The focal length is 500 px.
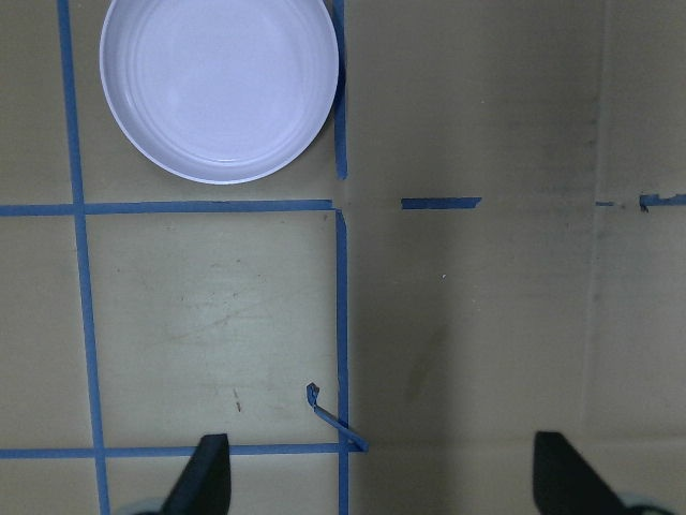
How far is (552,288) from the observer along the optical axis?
47.5cm

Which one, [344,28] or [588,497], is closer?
[588,497]

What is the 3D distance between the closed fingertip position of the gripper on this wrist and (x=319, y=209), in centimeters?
31.8

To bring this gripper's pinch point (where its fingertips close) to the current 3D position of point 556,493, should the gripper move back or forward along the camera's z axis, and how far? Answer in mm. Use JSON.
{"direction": "back", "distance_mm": 31}

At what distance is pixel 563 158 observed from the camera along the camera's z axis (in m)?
0.457

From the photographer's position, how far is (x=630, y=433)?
498mm

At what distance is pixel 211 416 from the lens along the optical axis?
48.6cm

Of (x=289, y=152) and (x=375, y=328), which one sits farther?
(x=375, y=328)

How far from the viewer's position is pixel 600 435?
497 millimetres

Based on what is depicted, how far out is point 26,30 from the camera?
1.416 ft

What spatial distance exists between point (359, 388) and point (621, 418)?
0.867 ft

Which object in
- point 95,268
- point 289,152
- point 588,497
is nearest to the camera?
point 588,497

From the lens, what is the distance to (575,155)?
457mm

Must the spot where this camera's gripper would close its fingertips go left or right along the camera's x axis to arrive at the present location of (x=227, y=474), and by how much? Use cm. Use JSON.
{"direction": "left", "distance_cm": 4.7}

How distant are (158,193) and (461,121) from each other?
0.933 feet

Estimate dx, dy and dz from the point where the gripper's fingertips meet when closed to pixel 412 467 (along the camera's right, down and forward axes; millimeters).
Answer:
(53, 153, 337)

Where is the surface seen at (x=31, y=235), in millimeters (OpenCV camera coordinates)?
(-292, -20, 457)

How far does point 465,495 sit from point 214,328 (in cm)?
30.3

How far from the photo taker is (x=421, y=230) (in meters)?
0.464

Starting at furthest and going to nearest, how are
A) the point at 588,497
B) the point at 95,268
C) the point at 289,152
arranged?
1. the point at 95,268
2. the point at 289,152
3. the point at 588,497

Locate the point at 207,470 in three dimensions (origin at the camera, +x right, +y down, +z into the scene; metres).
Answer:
(-0.035, 0.053, 0.124)

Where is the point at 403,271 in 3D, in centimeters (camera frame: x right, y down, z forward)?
(5.3, 1.4, 46.9)

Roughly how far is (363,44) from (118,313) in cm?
33.6

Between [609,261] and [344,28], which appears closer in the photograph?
[344,28]

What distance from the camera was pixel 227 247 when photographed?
0.462 m

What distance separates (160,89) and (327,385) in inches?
12.32

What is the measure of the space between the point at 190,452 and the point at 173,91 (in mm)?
343
